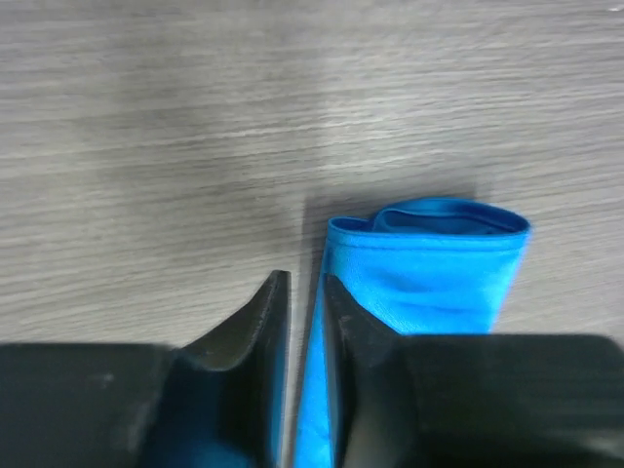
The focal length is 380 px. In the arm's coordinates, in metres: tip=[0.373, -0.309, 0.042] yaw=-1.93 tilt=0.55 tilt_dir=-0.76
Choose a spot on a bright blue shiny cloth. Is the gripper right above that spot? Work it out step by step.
Bright blue shiny cloth: pixel (432, 263)
Spot straight below the gripper: (293, 259)
Gap right in the picture ≈ 0.048 m
Gap up in the picture ≈ 0.008 m
Picture right, in the arm's axes = (cos(yaw), sin(yaw)) = (cos(-1.93), sin(-1.93)) = (-0.352, -0.936)
Picture up, in the arm's axes = (-sin(yaw), cos(yaw)) = (0.936, -0.352)
Move = gap right × picture right + gap up × picture up = 0.048 × (-0.352, -0.936) + 0.008 × (0.936, -0.352) = (-0.009, -0.048) m
Goal = tip + move = (0.373, -0.309) + (-0.009, -0.048) = (0.364, -0.357) m
Length of the move = √((-0.009)² + (-0.048)²) = 0.049 m
Lined up (within 0.02 m)? 0.049 ≥ 0.02, so no
